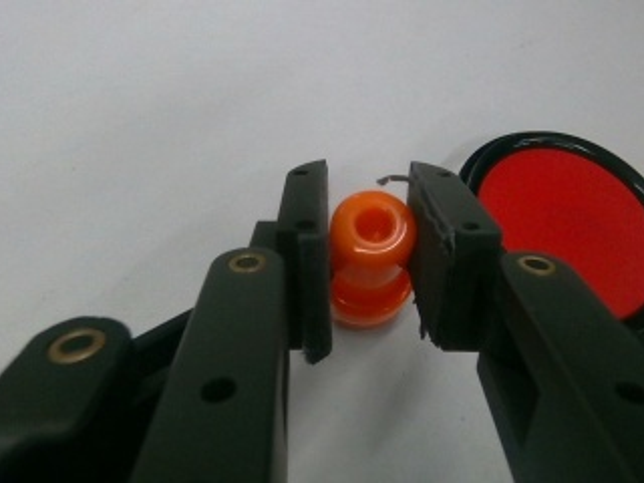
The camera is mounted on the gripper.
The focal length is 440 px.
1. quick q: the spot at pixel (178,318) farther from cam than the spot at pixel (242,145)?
No
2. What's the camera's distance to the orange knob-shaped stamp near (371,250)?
9.6 centimeters
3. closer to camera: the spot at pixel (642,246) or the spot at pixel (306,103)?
The spot at pixel (642,246)
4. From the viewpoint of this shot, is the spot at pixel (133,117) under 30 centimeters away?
Yes
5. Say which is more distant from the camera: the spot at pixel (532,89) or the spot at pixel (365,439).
The spot at pixel (532,89)
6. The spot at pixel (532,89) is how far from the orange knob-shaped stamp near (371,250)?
10.8 centimeters
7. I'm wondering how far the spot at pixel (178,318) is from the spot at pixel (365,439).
5.6 centimeters
